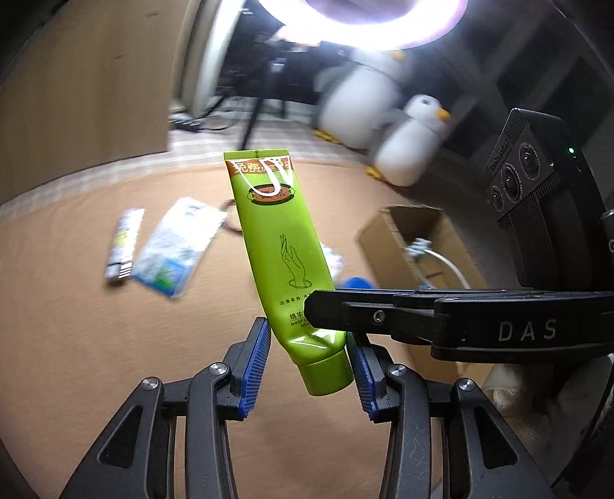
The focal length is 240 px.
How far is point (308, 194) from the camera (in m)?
0.33
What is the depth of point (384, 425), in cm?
20.1
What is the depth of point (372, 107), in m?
0.37
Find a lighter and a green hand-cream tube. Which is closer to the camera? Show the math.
Lighter: at (123, 246), depth ~ 17.9 cm
Green hand-cream tube: at (284, 246), depth ~ 12.6 cm
Depths: 12.6 < 17.9
Closer: green hand-cream tube
